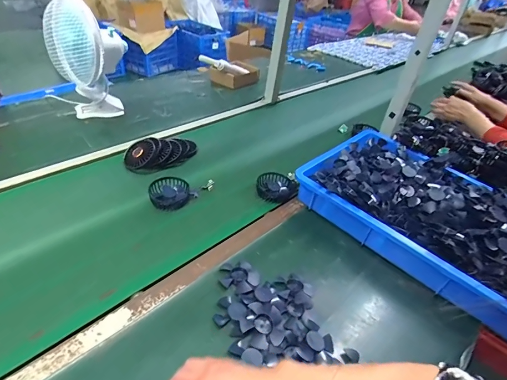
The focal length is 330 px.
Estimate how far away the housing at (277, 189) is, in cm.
80.3
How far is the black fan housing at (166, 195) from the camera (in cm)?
73.4
